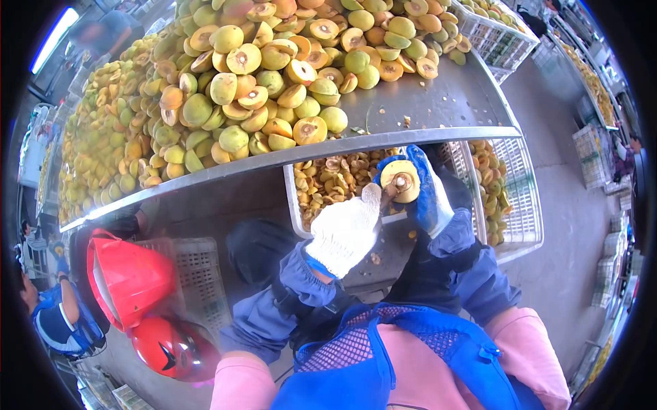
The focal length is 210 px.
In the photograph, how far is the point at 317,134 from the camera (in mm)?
389

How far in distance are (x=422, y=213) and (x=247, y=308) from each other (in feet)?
0.957

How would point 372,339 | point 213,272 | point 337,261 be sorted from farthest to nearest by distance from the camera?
point 213,272
point 337,261
point 372,339

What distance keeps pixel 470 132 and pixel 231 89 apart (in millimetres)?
484

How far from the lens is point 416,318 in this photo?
0.247 meters

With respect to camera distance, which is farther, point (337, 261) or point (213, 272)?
point (213, 272)

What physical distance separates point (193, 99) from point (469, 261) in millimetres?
558

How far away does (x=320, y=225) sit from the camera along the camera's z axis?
0.297 meters

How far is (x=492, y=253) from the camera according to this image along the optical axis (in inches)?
10.30

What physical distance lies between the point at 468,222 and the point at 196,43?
0.567 m

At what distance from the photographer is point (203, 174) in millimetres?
379

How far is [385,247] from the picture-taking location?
75.0 cm

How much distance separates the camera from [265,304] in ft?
0.873

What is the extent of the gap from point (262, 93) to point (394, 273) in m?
0.735

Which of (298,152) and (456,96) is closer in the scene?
(298,152)

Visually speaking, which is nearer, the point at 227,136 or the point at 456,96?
the point at 227,136

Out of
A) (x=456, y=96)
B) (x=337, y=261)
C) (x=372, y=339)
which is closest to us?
(x=372, y=339)

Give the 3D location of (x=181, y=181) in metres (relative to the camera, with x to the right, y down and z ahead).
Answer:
(-0.317, -0.043, 0.376)

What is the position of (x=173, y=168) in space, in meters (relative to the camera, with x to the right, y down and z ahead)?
(-0.351, -0.075, 0.381)

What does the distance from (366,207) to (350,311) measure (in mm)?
217

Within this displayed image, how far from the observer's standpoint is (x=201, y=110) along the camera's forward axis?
31.6 centimetres

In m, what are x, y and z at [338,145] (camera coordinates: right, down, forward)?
(0.019, -0.101, 0.369)

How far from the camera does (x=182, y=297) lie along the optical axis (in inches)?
20.09
